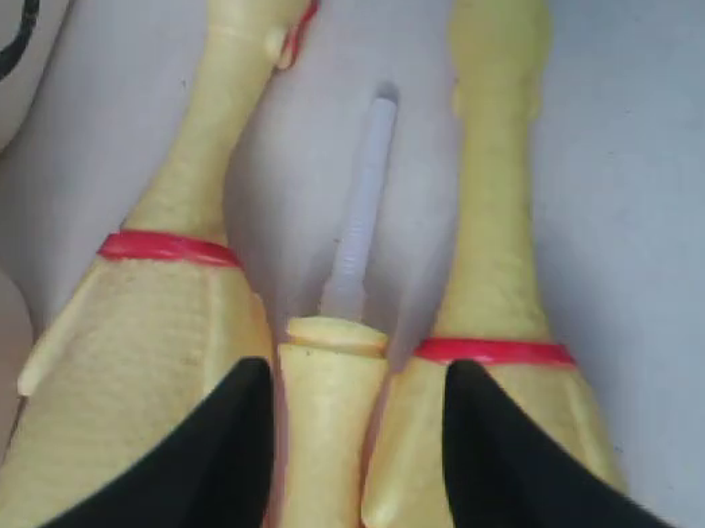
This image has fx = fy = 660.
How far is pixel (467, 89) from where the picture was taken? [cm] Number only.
24.8
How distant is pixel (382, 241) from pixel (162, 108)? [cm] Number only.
11.8
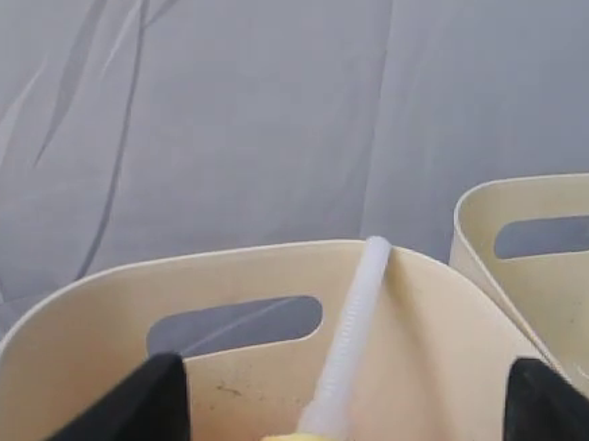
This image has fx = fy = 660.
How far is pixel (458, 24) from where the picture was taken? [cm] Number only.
41.0
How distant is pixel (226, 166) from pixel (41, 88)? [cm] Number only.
11.3
